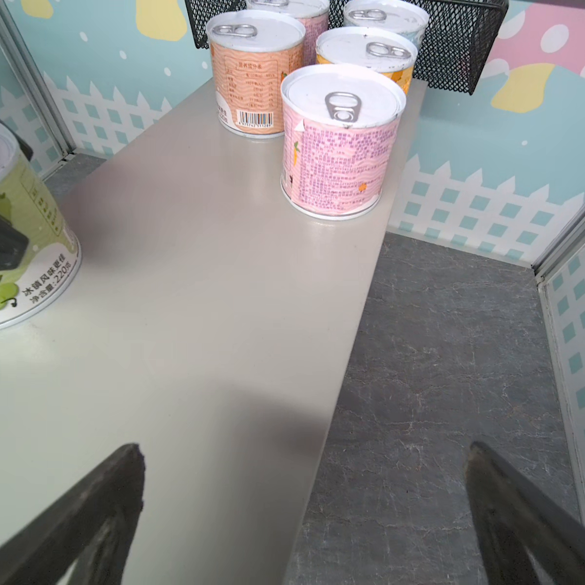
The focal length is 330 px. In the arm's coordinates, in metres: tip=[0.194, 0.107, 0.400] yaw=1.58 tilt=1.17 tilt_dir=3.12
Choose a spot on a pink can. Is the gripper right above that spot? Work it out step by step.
Pink can: pixel (342, 104)
Going straight down, the gripper lands at: (294, 495)
Error right in the picture ≈ 0.024 m
Error up in the picture ≈ 0.172 m
Picture right, in the arm's axes = (cos(yaw), sin(yaw)) = (cos(1.58), sin(1.58)) = (-0.009, 1.000)
Picture up, in the arm's axes = (-sin(yaw), cos(yaw)) = (-1.000, -0.009)
Move = error right × picture right + error up × picture up = 0.024 × (-0.009, 1.000) + 0.172 × (-1.000, -0.009) = (-0.172, 0.022) m
Goal = tip + move = (0.194, 0.107) + (-0.172, 0.022) = (0.022, 0.129) m
Length of the move = √((-0.172)² + 0.022²) = 0.173 m
Lined up (within 0.02 m)? 0.173 ≥ 0.02, so no
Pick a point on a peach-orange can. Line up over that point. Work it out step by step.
Peach-orange can: pixel (255, 39)
Going straight down, the gripper lands at: (294, 495)
Error right in the picture ≈ -0.034 m
Error up in the picture ≈ 0.260 m
Picture right, in the arm's axes = (cos(yaw), sin(yaw)) = (cos(1.58), sin(1.58)) = (-0.009, 1.000)
Picture up, in the arm's axes = (-sin(yaw), cos(yaw)) = (-1.000, -0.009)
Move = error right × picture right + error up × picture up = -0.034 × (-0.009, 1.000) + 0.260 × (-1.000, -0.009) = (-0.260, -0.036) m
Goal = tip + move = (0.194, 0.107) + (-0.260, -0.036) = (-0.066, 0.071) m
Length of the move = √((-0.260)² + (-0.036)²) = 0.262 m
Already lined up (within 0.02 m)? 0.262 ≥ 0.02, so no
